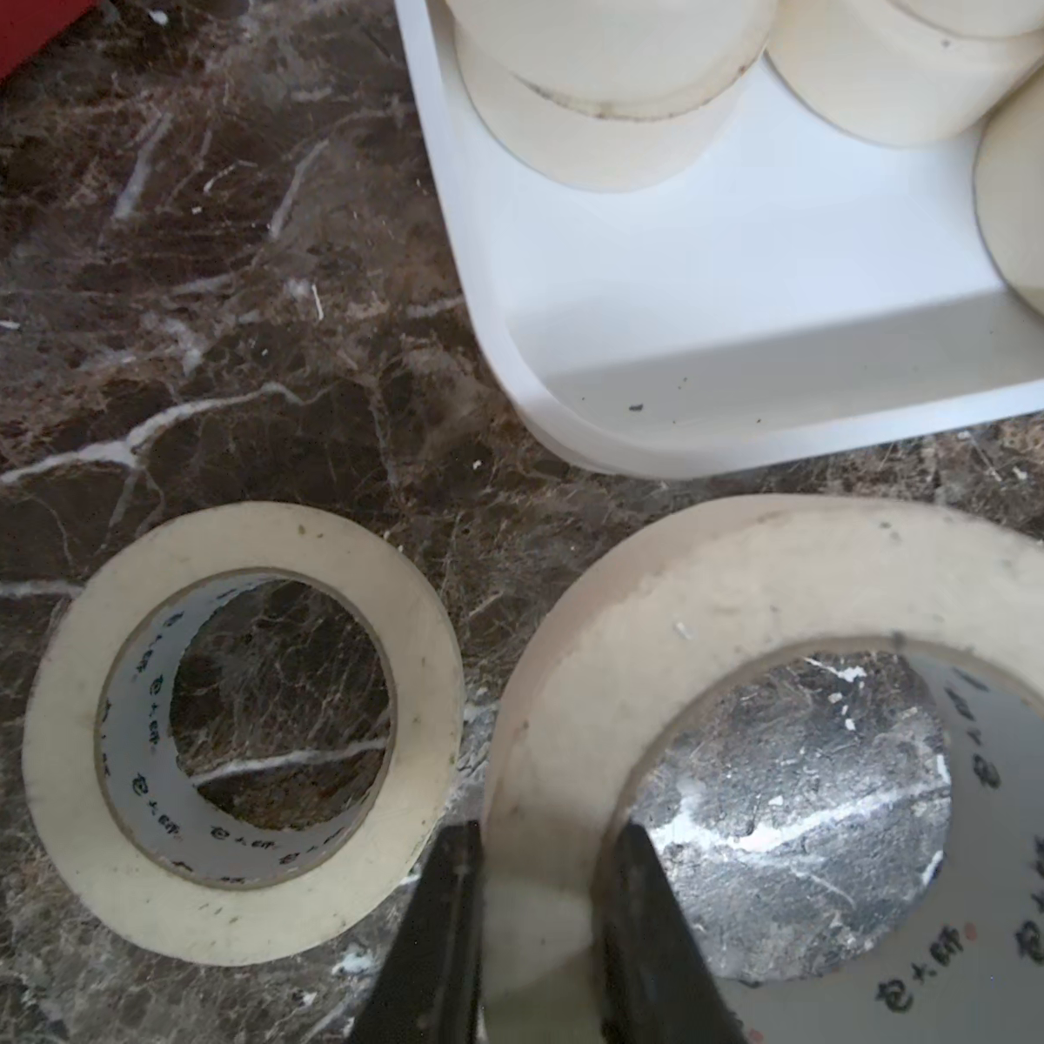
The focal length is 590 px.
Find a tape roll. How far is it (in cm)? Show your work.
Position in the image: (212, 889)
Edges: (37, 676), (447, 789)
Span in the image = √((447 − 37)² + (789 − 676)²) = 425 px
Real span ≈ 11.4 cm
Depth = focal length × real span / span in the image = 590 × 11.4 / 425 = 15.8 cm
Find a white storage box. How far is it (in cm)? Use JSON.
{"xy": [769, 310], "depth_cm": 22.8}
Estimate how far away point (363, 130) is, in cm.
22.2
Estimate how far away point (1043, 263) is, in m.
0.22
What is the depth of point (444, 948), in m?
0.07
